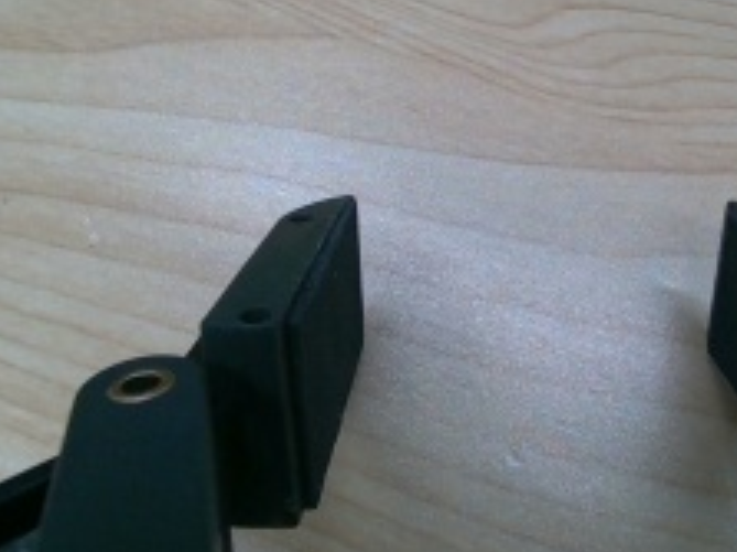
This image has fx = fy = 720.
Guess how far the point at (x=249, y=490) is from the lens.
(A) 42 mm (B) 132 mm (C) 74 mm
(C)

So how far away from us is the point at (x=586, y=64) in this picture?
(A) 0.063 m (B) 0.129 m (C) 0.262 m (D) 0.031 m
(B)

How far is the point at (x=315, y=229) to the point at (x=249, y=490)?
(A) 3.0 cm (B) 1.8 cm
(A)

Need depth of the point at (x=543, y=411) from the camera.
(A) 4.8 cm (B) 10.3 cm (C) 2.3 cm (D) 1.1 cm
(B)

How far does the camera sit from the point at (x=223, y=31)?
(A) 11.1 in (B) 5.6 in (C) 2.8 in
(B)

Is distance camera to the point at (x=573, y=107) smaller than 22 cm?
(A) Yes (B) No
(A)

